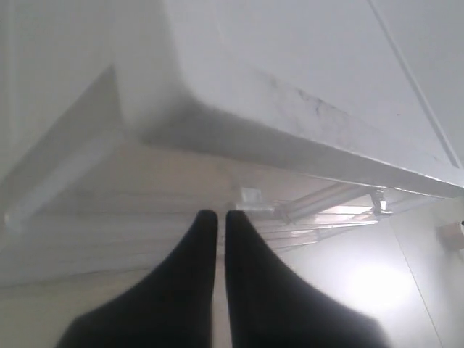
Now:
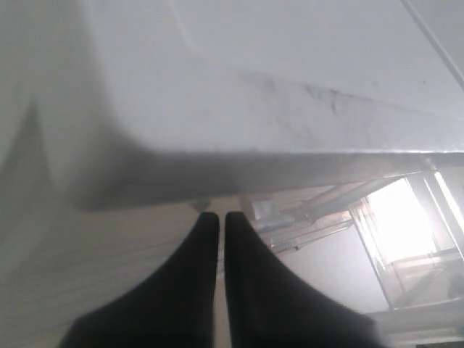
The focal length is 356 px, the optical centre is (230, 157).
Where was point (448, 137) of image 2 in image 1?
[406, 157]
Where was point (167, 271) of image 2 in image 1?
on the gripper
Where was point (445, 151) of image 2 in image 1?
[400, 166]
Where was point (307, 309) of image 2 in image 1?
on the gripper
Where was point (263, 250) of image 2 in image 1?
on the gripper
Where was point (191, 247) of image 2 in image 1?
on the gripper
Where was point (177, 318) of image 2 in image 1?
on the gripper
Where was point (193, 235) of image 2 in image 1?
on the gripper
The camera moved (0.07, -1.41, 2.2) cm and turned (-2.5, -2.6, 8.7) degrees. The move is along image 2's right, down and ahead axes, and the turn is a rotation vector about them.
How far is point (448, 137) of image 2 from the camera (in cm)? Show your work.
Same point in image 1: (406, 157)
Lens distortion: small
Without the rotation = (406, 157) rotated by (2.5, 2.6, -8.7) degrees = (424, 113)
Shift in x = 424 − 448 = -24 px
Pixels from centre = 424 − 230 = 194 px
Depth = (focal length × move right − pixels from centre × move ahead) ÷ shift = (356 × 0.07 − 194 × 2.2) ÷ (-24) = (24.92 − 426.8) ÷ (-24) = -401.88 ÷ (-24) = 16.7 cm
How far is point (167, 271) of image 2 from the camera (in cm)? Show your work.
Same point in image 1: it moves with the camera, so can't triangulate
Depth ≈ 7.7 cm
